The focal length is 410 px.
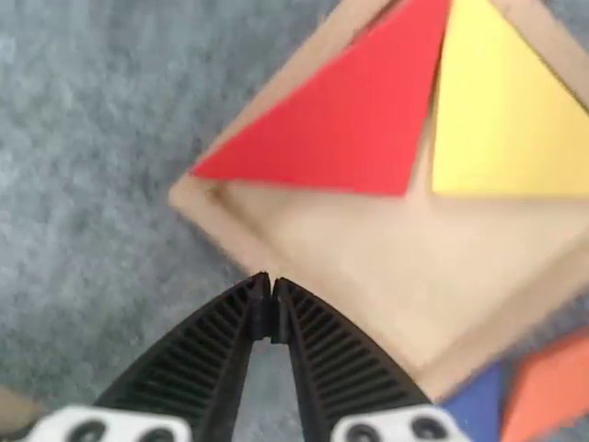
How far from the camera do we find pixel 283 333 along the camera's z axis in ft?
0.370

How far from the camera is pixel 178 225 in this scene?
0.488ft

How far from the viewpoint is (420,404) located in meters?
0.079

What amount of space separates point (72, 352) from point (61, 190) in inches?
2.51

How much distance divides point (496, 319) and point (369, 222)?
57mm

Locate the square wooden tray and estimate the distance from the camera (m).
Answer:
[313, 267], 0.149 m

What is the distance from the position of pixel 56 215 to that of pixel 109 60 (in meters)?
0.058

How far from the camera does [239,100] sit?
0.455 feet

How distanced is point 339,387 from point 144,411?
0.037 metres

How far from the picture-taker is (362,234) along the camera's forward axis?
14.5 cm

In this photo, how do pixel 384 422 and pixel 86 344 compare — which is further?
pixel 86 344

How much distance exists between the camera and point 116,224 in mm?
150

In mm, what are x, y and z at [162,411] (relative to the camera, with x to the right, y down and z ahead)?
(-26, 35, 76)

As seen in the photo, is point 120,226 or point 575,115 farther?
point 120,226

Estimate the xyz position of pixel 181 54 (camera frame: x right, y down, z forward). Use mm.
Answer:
(-40, -54, 136)

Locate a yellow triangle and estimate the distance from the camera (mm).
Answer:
(506, 121), 127 mm

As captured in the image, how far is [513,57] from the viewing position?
0.123 meters

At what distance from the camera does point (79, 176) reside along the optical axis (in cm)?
14.6

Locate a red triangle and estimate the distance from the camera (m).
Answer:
(340, 129), 0.129 m

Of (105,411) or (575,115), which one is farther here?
(575,115)
